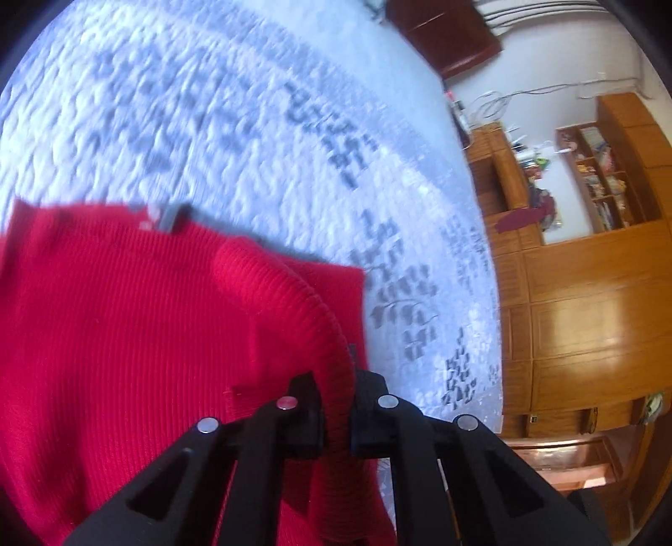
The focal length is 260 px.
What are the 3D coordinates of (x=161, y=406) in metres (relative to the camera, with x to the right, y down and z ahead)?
(-0.099, 0.069, 0.111)

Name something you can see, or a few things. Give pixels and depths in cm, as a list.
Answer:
- red knit garment (126, 319): 11.1 cm

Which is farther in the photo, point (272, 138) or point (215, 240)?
point (272, 138)

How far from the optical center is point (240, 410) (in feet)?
0.48

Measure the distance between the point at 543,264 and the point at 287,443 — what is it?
6.246ft

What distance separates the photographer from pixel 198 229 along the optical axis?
16.0 centimetres

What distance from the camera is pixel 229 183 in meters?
0.20

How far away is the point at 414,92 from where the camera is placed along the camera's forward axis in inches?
26.03

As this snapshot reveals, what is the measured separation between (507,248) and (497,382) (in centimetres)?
127.9

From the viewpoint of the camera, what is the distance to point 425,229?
44.1 cm

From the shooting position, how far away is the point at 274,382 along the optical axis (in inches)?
6.51

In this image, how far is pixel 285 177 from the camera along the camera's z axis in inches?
9.69

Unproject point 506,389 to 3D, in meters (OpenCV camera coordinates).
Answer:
(1.169, 0.709, 1.376)

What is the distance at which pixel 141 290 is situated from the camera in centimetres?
12.1

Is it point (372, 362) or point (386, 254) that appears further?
point (386, 254)

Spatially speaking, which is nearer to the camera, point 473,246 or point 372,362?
point 372,362

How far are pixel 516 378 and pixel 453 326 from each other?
145.3 cm

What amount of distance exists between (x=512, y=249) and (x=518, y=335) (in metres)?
0.60
